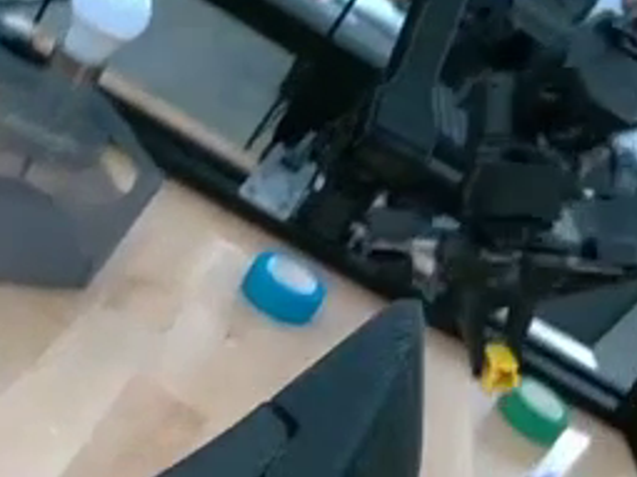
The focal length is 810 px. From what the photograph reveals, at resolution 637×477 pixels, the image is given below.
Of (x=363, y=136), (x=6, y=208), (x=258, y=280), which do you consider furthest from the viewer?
(x=363, y=136)

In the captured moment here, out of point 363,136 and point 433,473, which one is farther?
point 363,136

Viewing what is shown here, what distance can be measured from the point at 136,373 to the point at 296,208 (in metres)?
0.321

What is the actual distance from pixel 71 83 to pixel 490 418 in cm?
41.0

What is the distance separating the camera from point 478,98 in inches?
21.72

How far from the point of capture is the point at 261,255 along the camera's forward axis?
64.6cm

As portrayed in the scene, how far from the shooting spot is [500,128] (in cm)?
52.6

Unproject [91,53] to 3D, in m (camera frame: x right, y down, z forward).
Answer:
(-0.170, -0.142, 0.647)

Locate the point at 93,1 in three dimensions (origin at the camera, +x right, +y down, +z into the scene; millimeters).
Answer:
(-164, -177, 625)

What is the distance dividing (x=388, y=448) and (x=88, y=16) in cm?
60.7

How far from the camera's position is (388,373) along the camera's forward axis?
0.083 meters

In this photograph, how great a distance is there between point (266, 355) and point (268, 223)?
0.198 metres

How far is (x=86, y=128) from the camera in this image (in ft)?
2.002

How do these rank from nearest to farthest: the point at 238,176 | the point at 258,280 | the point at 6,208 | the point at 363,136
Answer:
1. the point at 6,208
2. the point at 258,280
3. the point at 363,136
4. the point at 238,176

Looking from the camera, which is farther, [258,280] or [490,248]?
[258,280]

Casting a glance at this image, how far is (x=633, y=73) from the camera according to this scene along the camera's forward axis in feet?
1.597

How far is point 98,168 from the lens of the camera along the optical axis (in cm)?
58.5

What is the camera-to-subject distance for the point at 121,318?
0.531m

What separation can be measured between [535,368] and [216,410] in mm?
375

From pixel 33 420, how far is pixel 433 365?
353 mm

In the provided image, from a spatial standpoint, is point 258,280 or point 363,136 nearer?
point 258,280

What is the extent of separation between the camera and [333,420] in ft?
0.239

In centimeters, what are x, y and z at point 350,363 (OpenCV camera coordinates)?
(0.4, 1.3, 8.6)
